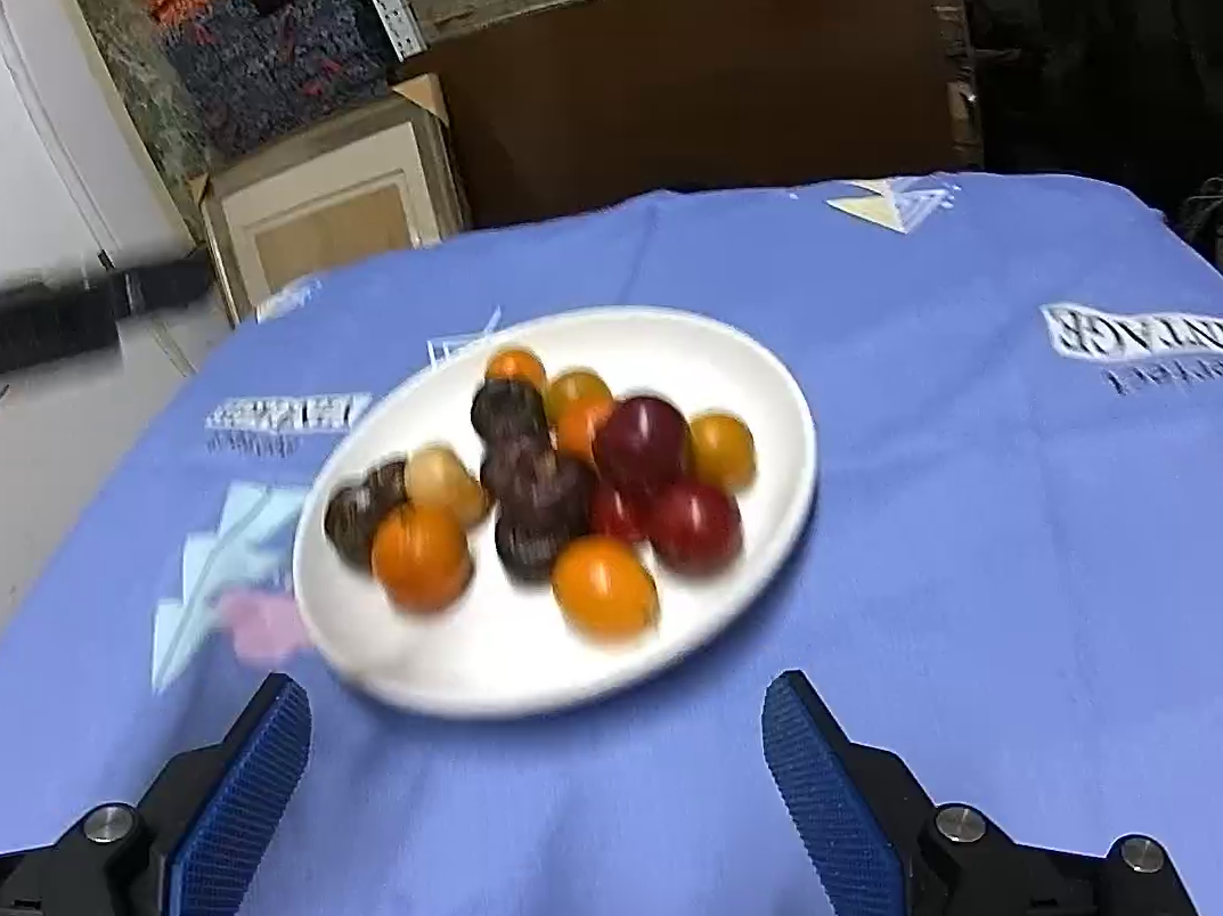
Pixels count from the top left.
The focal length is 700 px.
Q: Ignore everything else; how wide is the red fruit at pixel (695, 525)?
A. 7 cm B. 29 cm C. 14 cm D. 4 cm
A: D. 4 cm
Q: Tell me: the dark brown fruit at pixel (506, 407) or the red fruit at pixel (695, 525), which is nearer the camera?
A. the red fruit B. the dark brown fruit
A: A. the red fruit
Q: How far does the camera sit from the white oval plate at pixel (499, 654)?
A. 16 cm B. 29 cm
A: B. 29 cm
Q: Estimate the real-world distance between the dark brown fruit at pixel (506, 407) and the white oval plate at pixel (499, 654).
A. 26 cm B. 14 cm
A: B. 14 cm
